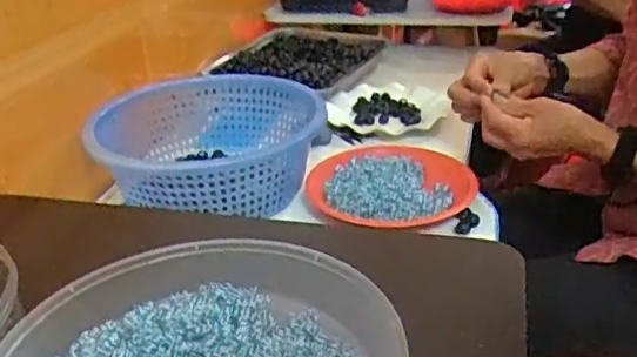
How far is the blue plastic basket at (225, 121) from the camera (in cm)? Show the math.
Edges: (86, 121), (328, 141)
Actual span ≈ 29.3 cm
Span in the image = √((328 − 86)² + (141 − 121)²) = 243 px
Focal length ≈ 680 px
Distance from the camera = focal length × actual span ÷ span in the image = 680 × 29.3 ÷ 243 = 82.0 cm
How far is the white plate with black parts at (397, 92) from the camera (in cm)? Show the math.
Edges: (326, 109), (451, 109)
Actual span ≈ 18.3 cm
Span in the image = 451 − 326 = 125 px
Distance from the camera = focal length × actual span ÷ span in the image = 680 × 18.3 ÷ 125 = 99.6 cm
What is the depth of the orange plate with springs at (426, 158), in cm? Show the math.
Edges: (305, 187), (479, 187)
Actual span ≈ 20.1 cm
Span in the image = 479 − 305 = 174 px
Distance from the camera = focal length × actual span ÷ span in the image = 680 × 20.1 ÷ 174 = 78.6 cm
